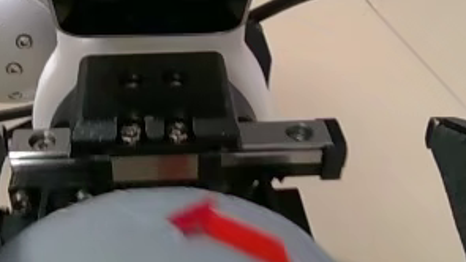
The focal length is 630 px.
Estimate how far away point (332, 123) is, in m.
0.149
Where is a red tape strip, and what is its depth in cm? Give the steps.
Location: (199, 221)
Edge pixels: (181, 211), (286, 252)
Size in pixels = sqrt((286 - 181)**2 + (252 - 211)**2) = 113 px
True size ~ 1.4 cm
Distance from the camera = focal length * true size / size in pixels = 630 * 1.4 / 113 = 7.8 cm
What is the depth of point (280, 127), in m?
0.148
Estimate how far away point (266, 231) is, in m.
0.083
